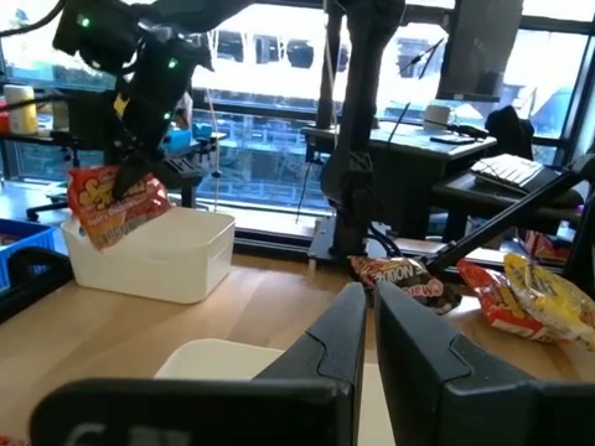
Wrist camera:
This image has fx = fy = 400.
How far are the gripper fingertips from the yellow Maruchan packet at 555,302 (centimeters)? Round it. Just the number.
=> 43
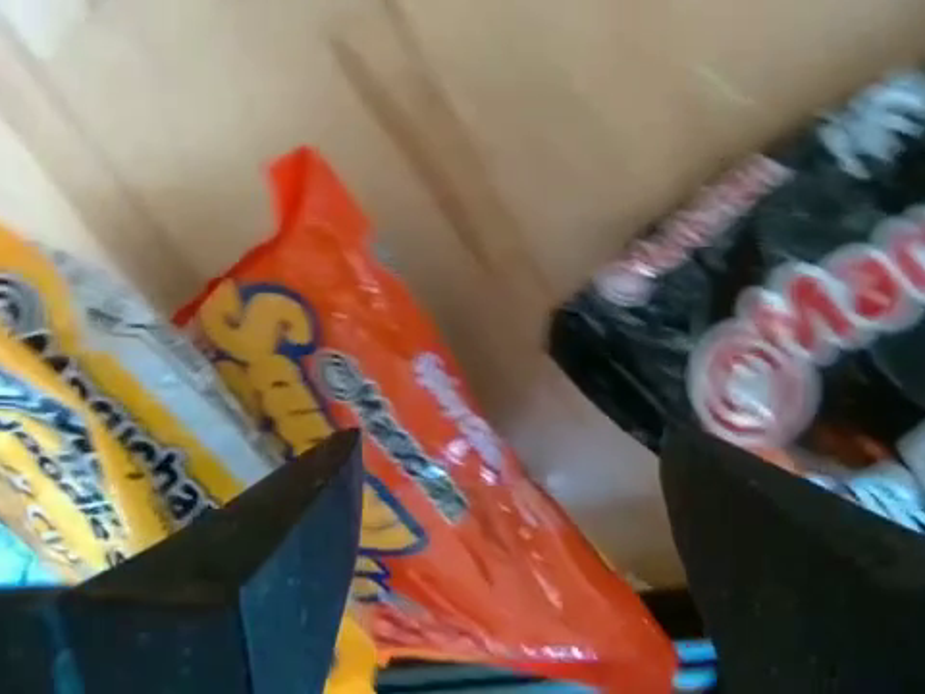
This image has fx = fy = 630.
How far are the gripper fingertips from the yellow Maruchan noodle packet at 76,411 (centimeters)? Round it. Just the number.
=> 8
